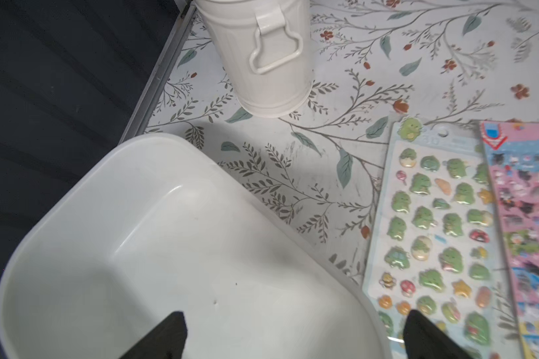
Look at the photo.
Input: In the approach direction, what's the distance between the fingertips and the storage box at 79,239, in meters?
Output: 0.090 m.
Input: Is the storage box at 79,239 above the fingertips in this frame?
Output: Yes.
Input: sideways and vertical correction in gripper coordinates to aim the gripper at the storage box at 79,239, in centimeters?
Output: 18.1 cm to the left; 2.7 cm down.
